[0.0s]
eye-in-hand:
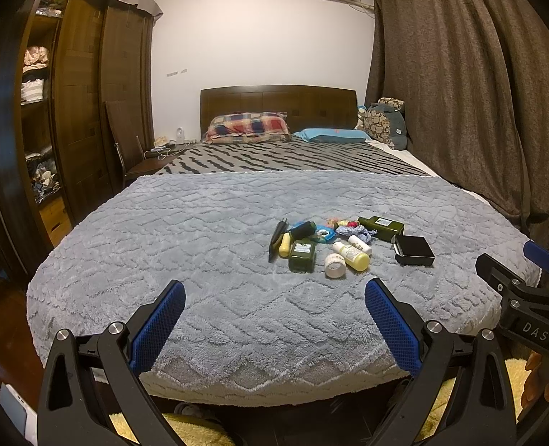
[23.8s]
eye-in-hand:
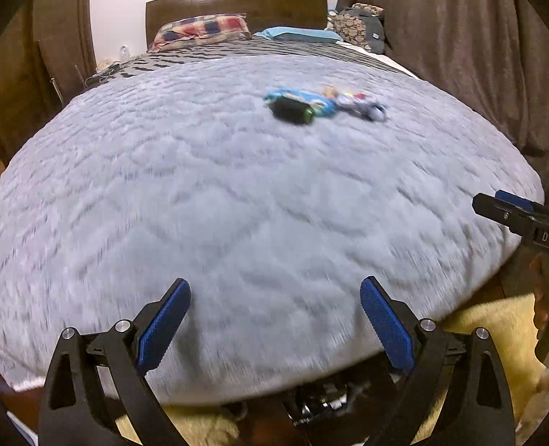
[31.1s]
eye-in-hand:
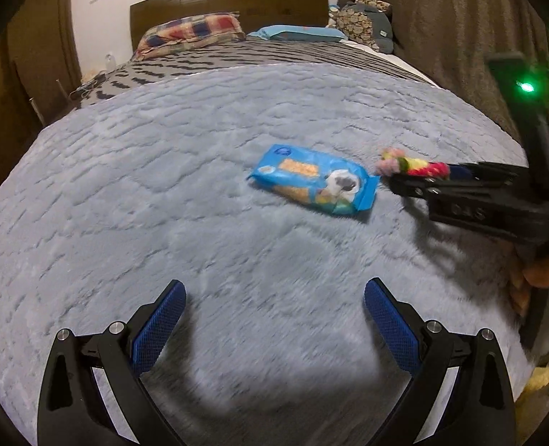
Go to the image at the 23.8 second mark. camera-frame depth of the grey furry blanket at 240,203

roughly 16 centimetres

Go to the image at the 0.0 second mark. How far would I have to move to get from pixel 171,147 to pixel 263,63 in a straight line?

roughly 115 centimetres

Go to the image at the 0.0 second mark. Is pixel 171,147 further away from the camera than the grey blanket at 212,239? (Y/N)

Y

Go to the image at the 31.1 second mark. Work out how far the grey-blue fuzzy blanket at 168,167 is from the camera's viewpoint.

roughly 19 centimetres

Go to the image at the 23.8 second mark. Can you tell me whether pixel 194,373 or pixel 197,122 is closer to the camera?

pixel 194,373

